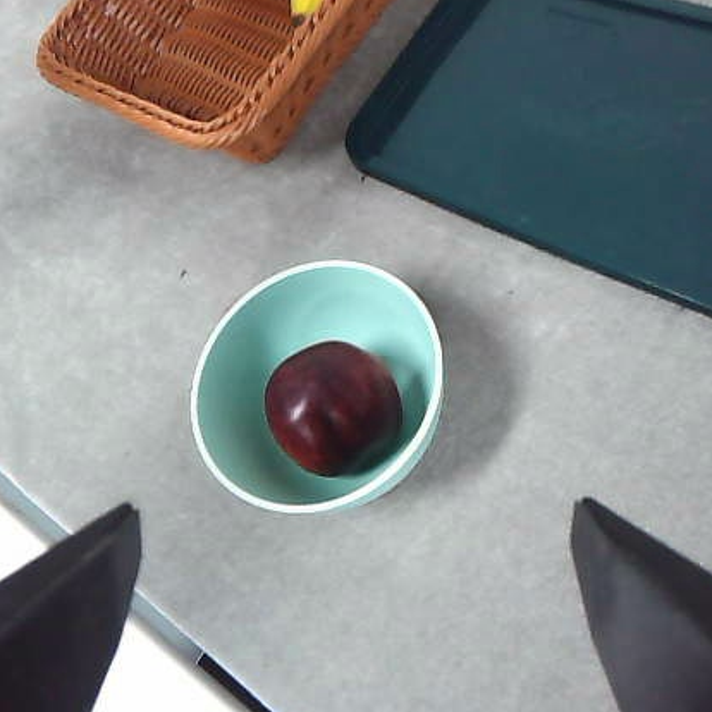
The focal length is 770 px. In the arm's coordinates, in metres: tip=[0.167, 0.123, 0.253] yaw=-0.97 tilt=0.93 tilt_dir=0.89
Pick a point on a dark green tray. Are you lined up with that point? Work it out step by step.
Dark green tray: at (692, 152)
Spot straight below the gripper: (555, 677)
Offset right in the picture ~ 0.097 m
Offset up in the picture ~ 0.238 m
Picture right, in the arm's axes = (cos(yaw), sin(yaw)) = (cos(-0.97), sin(-0.97)) = (0.565, -0.825)
Picture up, in the arm's axes = (-sin(yaw), cos(yaw)) = (0.825, 0.565)
Move = offset right * picture right + offset up * picture up = 0.097 * (0.565, -0.825) + 0.238 * (0.825, 0.565) = (0.251, 0.054) m
Target = tip + move = (0.167, 0.123) + (0.251, 0.054) = (0.418, 0.177) m
Distance to move = sqrt(0.251**2 + 0.054**2) = 0.257 m
Lined up (within 0.02 m)? 0.257 >= 0.02, so no
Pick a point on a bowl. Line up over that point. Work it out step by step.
Bowl: at (313, 303)
Spot straight below the gripper: (555, 677)
Offset right in the picture ~ -0.094 m
Offset up in the picture ~ 0.172 m
Picture right, in the arm's axes = (cos(yaw), sin(yaw)) = (cos(-0.97), sin(-0.97)) = (0.565, -0.825)
Picture up, in the arm's axes = (-sin(yaw), cos(yaw)) = (0.825, 0.565)
Move = offset right * picture right + offset up * picture up = -0.094 * (0.565, -0.825) + 0.172 * (0.825, 0.565) = (0.089, 0.175) m
Target = tip + move = (0.167, 0.123) + (0.089, 0.175) = (0.256, 0.298) m
Distance to move = sqrt(0.089**2 + 0.175**2) = 0.196 m
Lined up before the move (within 0.02 m)? 0.196 >= 0.02, so no
